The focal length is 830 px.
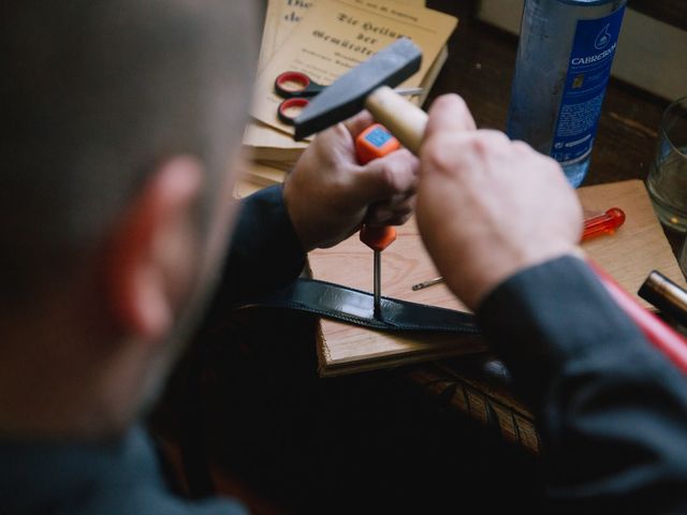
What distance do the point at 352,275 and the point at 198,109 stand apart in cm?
39

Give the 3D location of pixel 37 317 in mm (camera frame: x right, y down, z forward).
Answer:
(-123, 24, 333)

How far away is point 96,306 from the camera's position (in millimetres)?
340

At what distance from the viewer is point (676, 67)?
0.86m

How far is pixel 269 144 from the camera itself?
79cm

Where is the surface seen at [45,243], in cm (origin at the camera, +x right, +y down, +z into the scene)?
(-11, -1, 32)

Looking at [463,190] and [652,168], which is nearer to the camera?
[463,190]

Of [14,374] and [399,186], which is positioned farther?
[399,186]

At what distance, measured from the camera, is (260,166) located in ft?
2.65

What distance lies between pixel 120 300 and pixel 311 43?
583 mm

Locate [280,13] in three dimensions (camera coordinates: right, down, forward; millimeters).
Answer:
(-69, -270, 918)

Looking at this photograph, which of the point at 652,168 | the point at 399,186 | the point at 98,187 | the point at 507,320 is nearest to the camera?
the point at 98,187

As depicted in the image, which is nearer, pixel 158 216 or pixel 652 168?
pixel 158 216

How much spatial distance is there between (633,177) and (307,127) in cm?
43

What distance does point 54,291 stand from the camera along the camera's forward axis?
13.0 inches

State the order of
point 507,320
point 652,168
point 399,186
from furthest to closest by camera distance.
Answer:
point 652,168
point 399,186
point 507,320

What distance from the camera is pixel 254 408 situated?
911 mm

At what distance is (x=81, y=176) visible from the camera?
318 millimetres

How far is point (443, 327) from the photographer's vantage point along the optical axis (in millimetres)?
662

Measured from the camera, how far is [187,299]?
1.27 ft

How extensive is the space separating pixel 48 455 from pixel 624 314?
293 mm

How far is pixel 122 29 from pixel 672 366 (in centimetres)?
32

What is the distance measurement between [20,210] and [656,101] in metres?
0.75
